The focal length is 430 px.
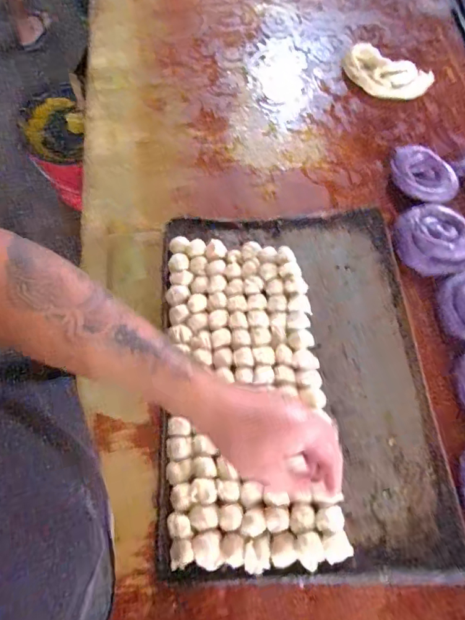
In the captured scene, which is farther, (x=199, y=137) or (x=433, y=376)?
(x=199, y=137)

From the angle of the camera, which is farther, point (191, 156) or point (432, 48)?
point (432, 48)

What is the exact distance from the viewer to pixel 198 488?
51.9 cm

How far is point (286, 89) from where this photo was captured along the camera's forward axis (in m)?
0.770

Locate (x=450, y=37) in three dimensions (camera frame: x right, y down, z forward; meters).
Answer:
(0.459, -0.578, 0.875)

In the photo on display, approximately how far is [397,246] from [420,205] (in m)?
0.081

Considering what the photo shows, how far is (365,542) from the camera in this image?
0.539 m

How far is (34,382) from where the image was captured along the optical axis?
345 millimetres

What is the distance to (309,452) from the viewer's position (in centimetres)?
43.2

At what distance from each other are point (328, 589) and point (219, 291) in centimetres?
34.9

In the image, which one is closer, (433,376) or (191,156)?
(433,376)

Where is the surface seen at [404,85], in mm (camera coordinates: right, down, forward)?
(318, -419, 776)

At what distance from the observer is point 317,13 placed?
85.3cm

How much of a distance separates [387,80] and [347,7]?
0.224 meters

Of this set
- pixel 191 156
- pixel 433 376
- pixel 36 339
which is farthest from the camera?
pixel 191 156

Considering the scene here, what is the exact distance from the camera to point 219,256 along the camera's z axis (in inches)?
24.52

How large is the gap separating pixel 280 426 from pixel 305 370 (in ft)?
0.549

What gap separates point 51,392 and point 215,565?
0.281 meters

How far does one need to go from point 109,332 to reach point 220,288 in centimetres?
24.7

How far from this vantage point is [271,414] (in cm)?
41.5

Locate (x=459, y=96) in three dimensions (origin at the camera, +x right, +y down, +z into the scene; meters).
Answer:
(0.433, -0.414, 0.815)

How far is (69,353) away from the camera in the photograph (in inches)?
14.09

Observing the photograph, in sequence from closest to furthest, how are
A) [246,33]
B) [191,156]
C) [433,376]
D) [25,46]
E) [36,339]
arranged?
[36,339] < [25,46] < [433,376] < [191,156] < [246,33]
